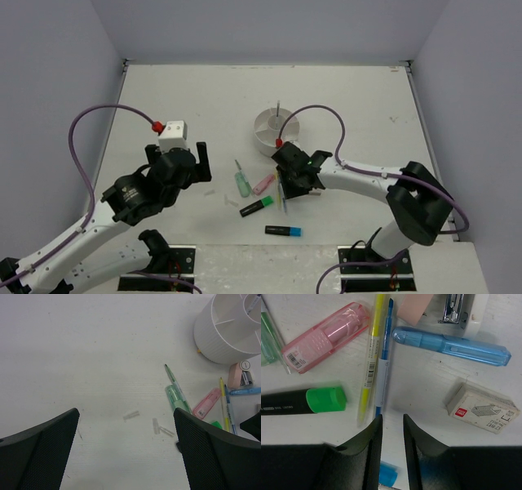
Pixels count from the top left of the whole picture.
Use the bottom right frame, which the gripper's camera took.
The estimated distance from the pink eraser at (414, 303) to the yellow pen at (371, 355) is 5.4 centimetres.
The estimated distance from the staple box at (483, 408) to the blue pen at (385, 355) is 9.7 centimetres.
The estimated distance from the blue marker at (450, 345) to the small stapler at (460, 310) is 2.2 centimetres.
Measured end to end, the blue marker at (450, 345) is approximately 8.4 centimetres.
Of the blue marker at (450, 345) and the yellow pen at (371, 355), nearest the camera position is the blue marker.
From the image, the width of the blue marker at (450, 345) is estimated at 1.3 centimetres.
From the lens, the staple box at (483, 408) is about 13.9 centimetres away.
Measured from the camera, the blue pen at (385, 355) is 13.5 centimetres away.
